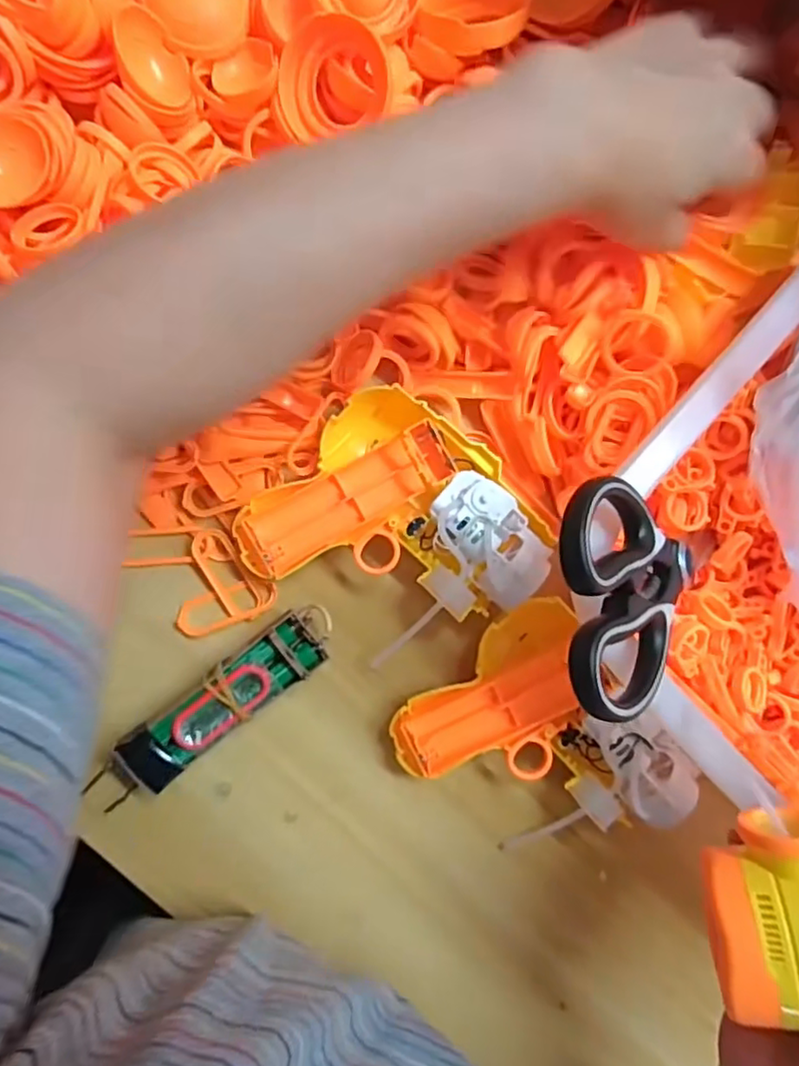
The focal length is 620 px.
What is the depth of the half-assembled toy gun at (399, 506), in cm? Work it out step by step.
Endpoints: (333, 415), (524, 601)
Physical span ≈ 14.0 cm
Apparent span = √((524 − 333)² + (601 − 415)²) = 267 px
Depth = focal length × physical span / apparent span = 620 × 14.0 / 267 = 32.5 cm
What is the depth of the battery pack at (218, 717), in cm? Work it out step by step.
Endpoints: (84, 793), (321, 607)
Physical span ≈ 15.6 cm
Apparent span = √((321 − 84)² + (793 − 607)²) = 301 px
Depth = focal length × physical span / apparent span = 620 × 15.6 / 301 = 32.1 cm
